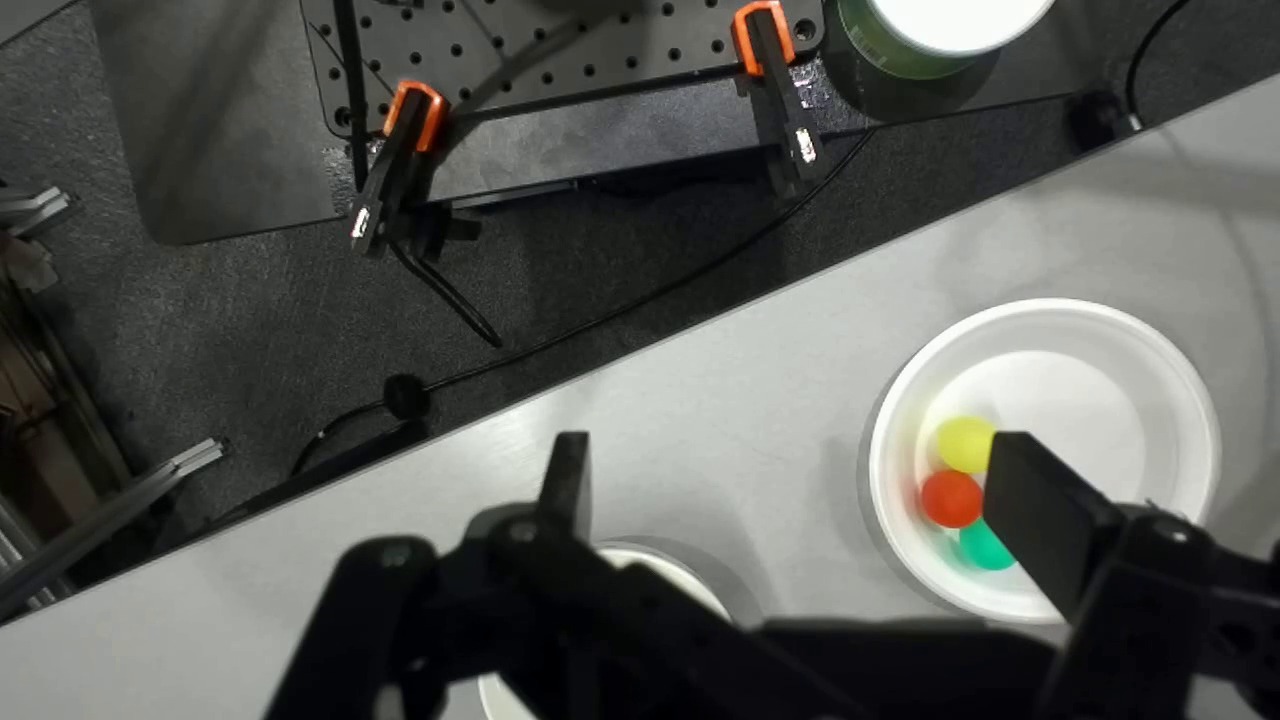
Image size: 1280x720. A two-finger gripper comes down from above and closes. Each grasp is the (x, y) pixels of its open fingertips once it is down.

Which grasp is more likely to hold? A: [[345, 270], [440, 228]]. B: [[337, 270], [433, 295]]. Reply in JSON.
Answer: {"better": "A", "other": "misses"}

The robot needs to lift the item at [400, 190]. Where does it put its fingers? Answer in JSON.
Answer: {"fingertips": [[366, 161], [425, 175]]}

